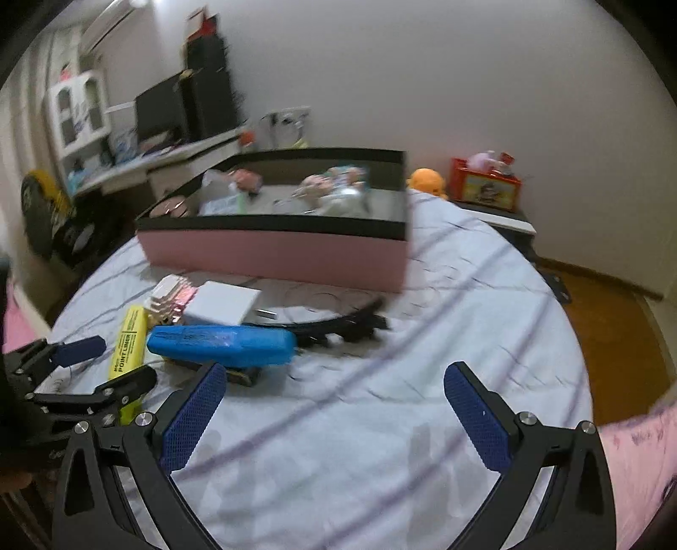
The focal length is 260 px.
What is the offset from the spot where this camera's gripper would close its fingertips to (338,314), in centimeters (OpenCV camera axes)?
(0.2, -1.9, 5.3)

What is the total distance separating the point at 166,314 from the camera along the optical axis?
173 mm

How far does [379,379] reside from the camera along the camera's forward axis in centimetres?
14.2

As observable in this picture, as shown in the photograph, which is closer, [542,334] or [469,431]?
[469,431]

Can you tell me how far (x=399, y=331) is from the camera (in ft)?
0.547

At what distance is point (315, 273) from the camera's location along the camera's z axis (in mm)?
200

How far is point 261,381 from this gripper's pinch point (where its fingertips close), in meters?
0.051

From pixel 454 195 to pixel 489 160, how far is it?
251mm

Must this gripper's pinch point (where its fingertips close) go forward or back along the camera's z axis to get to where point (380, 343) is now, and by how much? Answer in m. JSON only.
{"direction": "forward", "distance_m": 0.032}

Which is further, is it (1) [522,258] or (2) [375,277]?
(1) [522,258]

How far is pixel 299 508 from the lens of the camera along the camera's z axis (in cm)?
8.9

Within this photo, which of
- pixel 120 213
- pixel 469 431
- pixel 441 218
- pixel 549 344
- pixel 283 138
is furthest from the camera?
pixel 120 213

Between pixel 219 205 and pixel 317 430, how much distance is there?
0.810ft

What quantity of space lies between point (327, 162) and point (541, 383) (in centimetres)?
36.9

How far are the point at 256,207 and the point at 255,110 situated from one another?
1.239 m

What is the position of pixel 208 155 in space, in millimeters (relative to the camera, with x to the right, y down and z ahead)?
(-566, -608, 971)

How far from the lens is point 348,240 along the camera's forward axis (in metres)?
0.175

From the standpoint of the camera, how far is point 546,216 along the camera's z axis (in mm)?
1103

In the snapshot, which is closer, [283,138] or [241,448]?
[241,448]

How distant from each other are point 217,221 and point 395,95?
1.218 metres

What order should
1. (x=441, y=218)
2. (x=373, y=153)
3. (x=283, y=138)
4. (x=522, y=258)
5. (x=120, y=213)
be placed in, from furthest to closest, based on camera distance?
(x=120, y=213), (x=283, y=138), (x=373, y=153), (x=441, y=218), (x=522, y=258)

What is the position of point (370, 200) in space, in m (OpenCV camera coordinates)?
(0.048, -0.114, 0.317)

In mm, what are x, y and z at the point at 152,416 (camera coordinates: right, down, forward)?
(-58, 41, 61)

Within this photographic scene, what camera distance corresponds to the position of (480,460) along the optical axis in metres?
0.097

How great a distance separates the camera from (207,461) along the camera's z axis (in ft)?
0.347

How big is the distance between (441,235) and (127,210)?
2244 millimetres

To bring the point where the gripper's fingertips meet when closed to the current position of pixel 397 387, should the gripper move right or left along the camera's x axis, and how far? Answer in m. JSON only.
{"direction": "right", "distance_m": 0.035}
